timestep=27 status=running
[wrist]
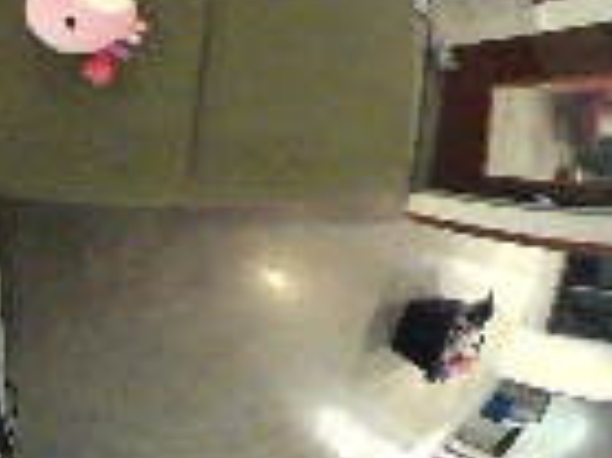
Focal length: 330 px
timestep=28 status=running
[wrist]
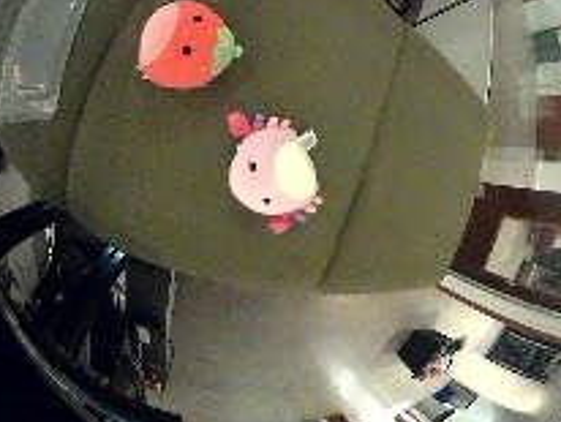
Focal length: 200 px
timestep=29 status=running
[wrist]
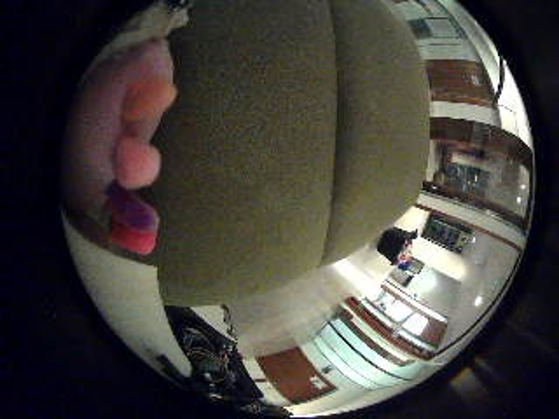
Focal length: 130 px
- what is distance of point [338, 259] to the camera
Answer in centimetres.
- around 19.4cm
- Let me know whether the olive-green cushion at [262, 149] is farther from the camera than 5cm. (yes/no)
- yes
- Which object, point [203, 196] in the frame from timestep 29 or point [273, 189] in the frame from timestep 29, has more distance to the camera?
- point [273, 189] in the frame from timestep 29
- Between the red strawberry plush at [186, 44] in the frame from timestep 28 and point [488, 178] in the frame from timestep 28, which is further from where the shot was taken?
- point [488, 178] in the frame from timestep 28
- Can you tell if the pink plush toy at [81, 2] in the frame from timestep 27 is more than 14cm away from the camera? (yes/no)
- yes
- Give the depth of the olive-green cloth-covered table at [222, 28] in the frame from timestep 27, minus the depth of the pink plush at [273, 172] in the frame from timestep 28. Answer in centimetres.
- 15.9cm
